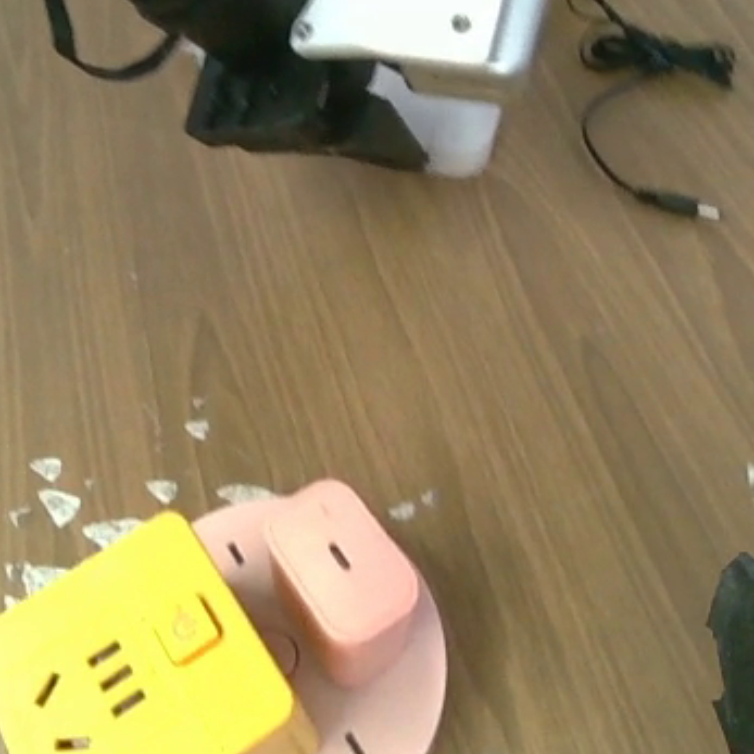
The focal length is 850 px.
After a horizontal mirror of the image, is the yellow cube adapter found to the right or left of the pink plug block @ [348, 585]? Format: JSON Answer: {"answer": "right"}
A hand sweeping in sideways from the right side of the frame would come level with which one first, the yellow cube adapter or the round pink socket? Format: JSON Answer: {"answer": "the round pink socket"}
